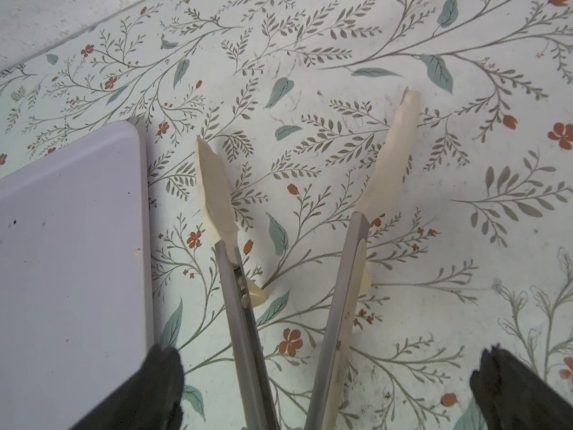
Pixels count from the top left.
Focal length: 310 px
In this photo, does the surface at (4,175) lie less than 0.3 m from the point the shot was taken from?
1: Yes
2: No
2
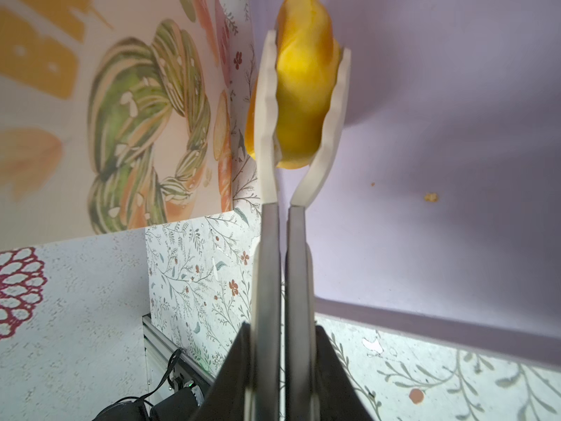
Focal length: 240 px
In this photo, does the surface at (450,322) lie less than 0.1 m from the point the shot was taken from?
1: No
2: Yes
1
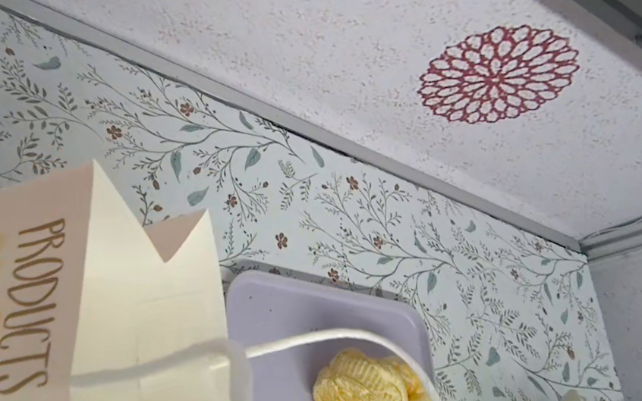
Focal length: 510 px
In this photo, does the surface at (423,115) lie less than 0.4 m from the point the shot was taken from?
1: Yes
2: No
2
